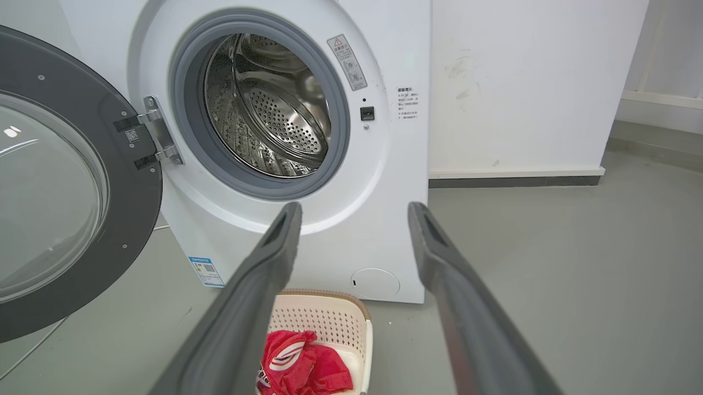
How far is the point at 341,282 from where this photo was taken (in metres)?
0.64

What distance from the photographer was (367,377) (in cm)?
38.7

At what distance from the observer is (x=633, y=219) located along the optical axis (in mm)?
809

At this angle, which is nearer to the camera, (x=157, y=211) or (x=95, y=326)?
(x=157, y=211)

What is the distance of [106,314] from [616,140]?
82.28 inches

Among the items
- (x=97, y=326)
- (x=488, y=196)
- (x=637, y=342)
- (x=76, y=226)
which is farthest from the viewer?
(x=488, y=196)

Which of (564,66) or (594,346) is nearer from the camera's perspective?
(594,346)

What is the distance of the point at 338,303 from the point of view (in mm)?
546

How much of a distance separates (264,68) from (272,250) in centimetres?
82.3

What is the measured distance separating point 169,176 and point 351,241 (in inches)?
16.30

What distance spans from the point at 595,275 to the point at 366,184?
2.151 ft

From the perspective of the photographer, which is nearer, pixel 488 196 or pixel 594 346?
pixel 594 346

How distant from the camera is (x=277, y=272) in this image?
0.08 meters

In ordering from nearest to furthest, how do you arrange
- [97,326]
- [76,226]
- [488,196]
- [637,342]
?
[76,226] → [637,342] → [97,326] → [488,196]

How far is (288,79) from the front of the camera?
0.79 metres

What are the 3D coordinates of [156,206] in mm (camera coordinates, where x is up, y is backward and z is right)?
(-27, -530, -381)

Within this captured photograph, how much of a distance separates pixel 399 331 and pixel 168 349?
555 millimetres

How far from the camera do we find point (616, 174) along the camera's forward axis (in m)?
1.03

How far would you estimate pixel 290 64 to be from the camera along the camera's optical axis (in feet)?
2.47

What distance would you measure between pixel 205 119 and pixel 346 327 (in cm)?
52.4

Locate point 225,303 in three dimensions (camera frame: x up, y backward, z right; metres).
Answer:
(-0.028, -0.068, -0.031)

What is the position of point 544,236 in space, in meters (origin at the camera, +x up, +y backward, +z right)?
(-0.132, -0.805, 0.595)

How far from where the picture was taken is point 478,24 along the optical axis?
804 mm
